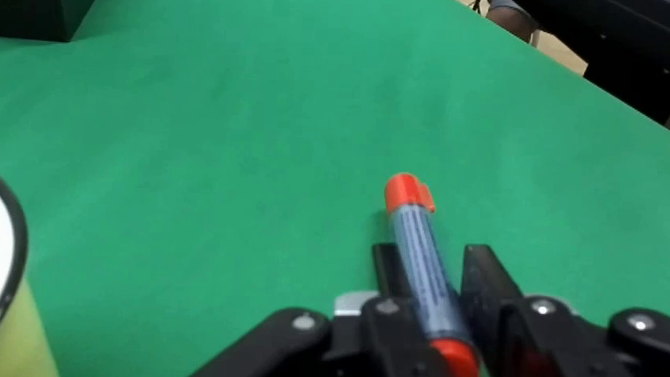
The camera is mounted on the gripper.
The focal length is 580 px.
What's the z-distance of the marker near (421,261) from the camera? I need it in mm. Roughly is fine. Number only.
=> 181
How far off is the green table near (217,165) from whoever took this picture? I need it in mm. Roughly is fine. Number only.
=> 284
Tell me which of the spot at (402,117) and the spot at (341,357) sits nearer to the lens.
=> spot at (341,357)
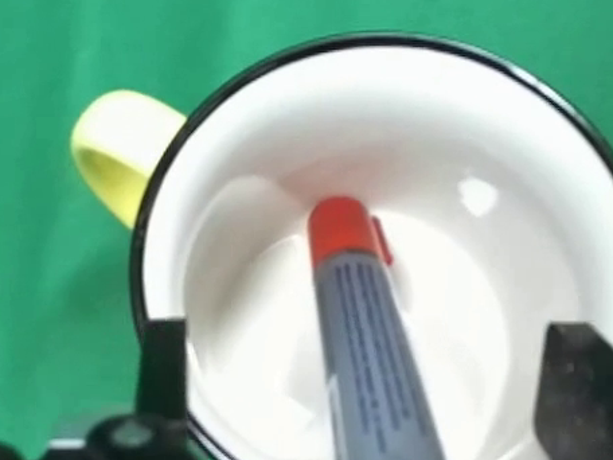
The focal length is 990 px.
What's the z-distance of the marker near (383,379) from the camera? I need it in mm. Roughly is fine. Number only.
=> 175
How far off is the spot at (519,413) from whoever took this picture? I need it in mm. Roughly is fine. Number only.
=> 186
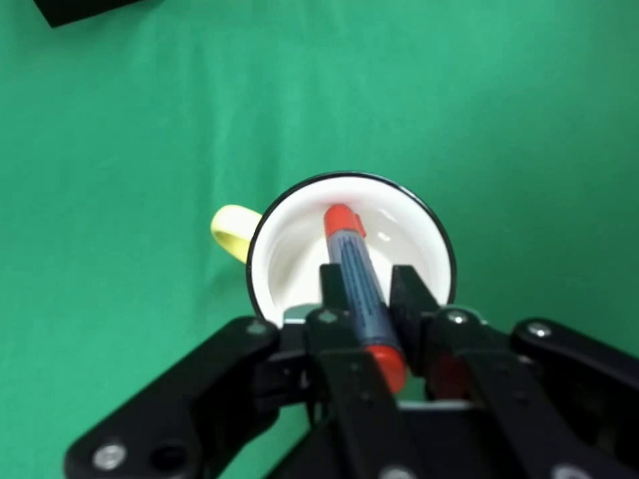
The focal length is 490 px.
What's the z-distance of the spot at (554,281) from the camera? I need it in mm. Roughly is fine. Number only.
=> 313
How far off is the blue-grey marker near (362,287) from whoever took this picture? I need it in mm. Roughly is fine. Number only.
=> 171
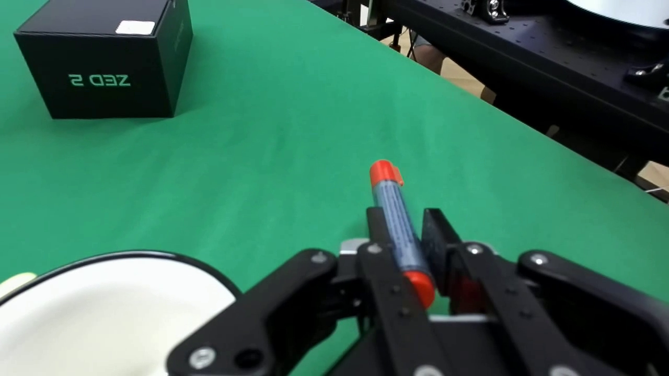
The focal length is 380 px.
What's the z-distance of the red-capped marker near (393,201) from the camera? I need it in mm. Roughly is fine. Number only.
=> 193
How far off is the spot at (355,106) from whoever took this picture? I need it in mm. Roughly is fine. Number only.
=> 396
